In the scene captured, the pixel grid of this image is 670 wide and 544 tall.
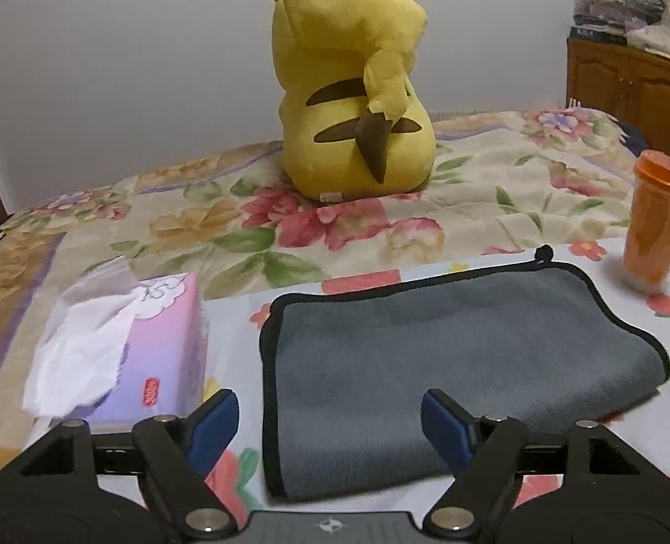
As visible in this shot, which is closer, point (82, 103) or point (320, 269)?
point (320, 269)

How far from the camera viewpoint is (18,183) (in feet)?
4.445

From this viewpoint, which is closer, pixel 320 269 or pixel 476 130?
pixel 320 269

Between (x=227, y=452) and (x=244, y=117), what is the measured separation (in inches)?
56.43

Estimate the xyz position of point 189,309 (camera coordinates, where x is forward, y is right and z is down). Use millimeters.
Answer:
(296, -109, 27)

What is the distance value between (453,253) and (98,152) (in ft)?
4.874

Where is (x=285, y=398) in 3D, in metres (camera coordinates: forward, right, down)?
(0.271, -0.033, 0.085)

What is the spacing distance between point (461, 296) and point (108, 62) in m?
1.517

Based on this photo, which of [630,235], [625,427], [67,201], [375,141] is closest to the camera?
[625,427]

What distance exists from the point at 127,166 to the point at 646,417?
170.2 cm

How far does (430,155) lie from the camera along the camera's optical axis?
59.5cm

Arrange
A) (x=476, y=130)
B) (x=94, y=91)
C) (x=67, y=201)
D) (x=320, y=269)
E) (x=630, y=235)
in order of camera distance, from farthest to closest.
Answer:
1. (x=94, y=91)
2. (x=476, y=130)
3. (x=67, y=201)
4. (x=320, y=269)
5. (x=630, y=235)

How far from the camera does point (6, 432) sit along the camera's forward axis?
27.0 cm

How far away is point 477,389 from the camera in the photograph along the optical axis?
0.259 metres

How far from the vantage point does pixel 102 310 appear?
0.905 ft

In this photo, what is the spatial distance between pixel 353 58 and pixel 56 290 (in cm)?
50.0

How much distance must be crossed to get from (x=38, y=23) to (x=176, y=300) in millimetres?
1579

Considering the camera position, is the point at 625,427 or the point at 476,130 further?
the point at 476,130

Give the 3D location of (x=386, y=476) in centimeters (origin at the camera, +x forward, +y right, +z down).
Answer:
(21.6, 3.0, 11.6)

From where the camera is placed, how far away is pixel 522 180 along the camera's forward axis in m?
0.621

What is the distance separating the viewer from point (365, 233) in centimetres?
51.8

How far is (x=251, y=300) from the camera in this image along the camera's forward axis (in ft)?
1.285

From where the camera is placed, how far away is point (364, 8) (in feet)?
1.479
